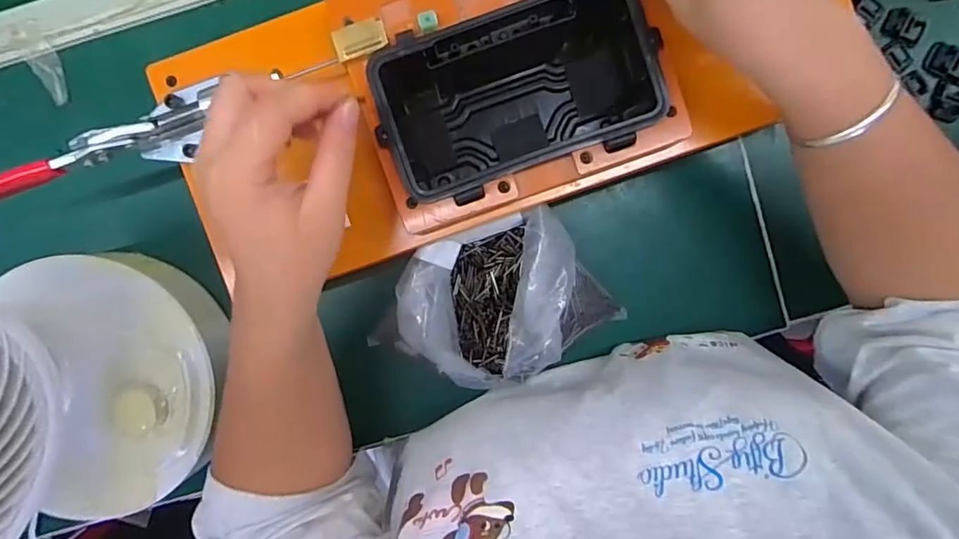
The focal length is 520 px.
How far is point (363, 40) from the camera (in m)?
0.324
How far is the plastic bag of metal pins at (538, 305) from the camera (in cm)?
42.2
